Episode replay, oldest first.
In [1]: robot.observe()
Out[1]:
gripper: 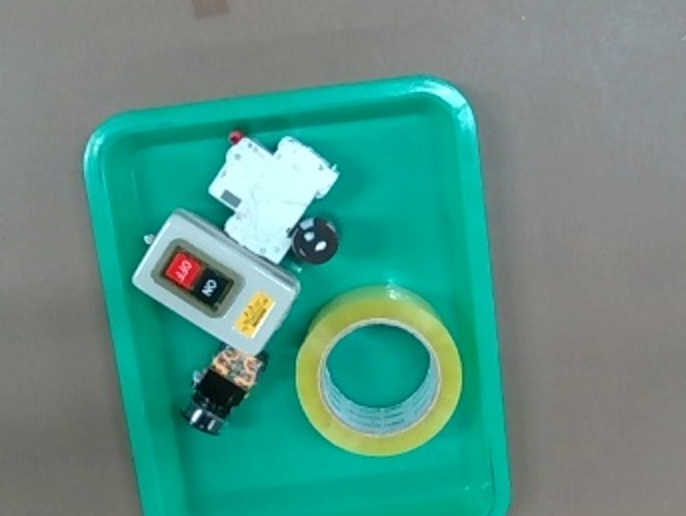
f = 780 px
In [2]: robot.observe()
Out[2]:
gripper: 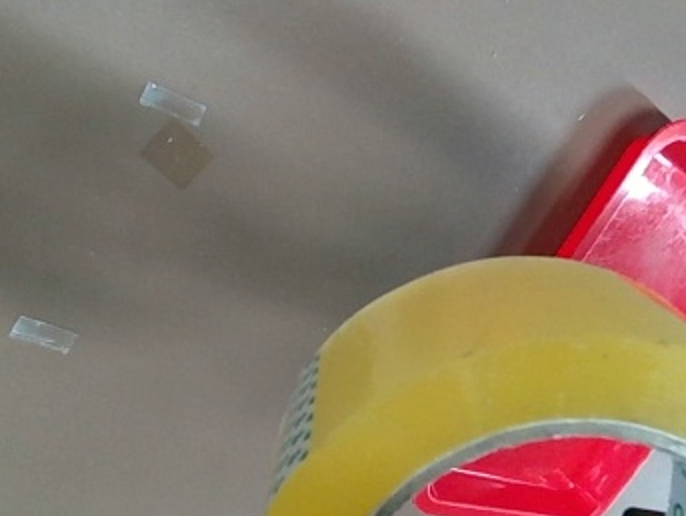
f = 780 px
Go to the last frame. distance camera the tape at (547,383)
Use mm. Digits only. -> 116
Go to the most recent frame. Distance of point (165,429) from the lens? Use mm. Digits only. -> 454
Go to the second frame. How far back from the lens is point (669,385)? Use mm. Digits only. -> 116
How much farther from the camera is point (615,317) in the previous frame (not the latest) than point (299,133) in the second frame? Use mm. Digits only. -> 155
